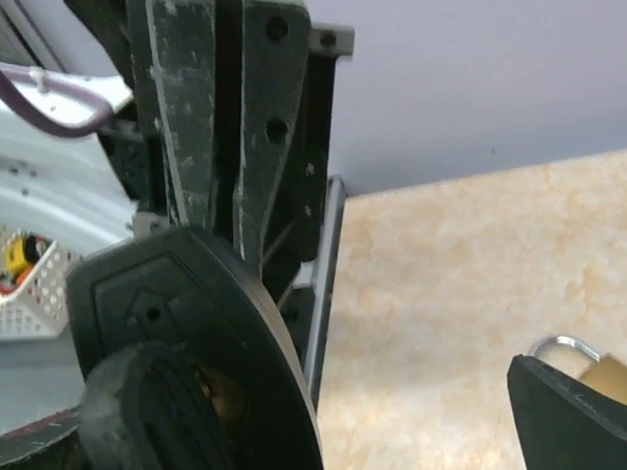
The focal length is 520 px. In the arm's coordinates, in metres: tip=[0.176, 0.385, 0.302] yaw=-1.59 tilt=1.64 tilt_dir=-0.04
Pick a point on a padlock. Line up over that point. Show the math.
Padlock: pixel (610, 377)
Going straight down, the gripper lands: below the picture
Offset right in the picture ≈ 0.147 m
Offset up in the picture ≈ 0.153 m
Picture right, in the arm's axes = (cos(yaw), sin(yaw)) = (cos(-1.59), sin(-1.59)) = (-0.019, -1.000)
Picture up, in the arm's axes = (-sin(yaw), cos(yaw)) = (1.000, -0.019)
Move = offset right × picture right + offset up × picture up = 0.147 × (-0.019, -1.000) + 0.153 × (1.000, -0.019) = (0.150, -0.150) m
Goal = tip + move = (0.176, 0.385) + (0.150, -0.150) = (0.326, 0.235) m
Length of the move = √(0.150² + (-0.150)²) = 0.212 m
Lined up before the move (within 0.02 m)? 0.212 ≥ 0.02, so no
